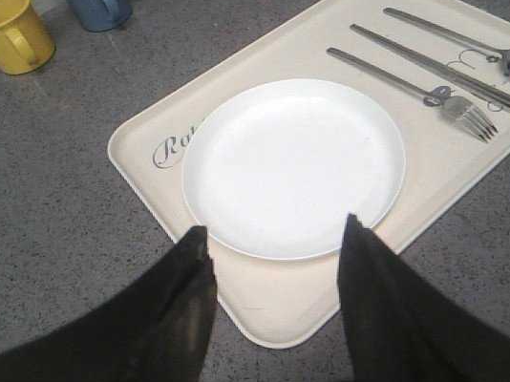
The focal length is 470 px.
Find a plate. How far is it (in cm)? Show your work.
Position in the image: (295, 154)
Endpoints: (182, 169), (404, 169)
Apparent span = 404 - 182 = 222 px
True span ≈ 18.2 cm
Distance from the camera = focal length * true span / apparent span = 470 * 18.2 / 222 = 38.5 cm
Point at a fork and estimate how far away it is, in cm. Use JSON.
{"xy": [461, 110], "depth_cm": 40.9}
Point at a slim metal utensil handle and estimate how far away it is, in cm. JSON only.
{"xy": [482, 91], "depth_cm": 42.3}
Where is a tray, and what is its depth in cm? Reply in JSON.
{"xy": [278, 301], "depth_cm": 33.1}
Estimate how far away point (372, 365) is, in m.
0.094
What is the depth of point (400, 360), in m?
0.080
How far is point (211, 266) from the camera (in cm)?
11.3
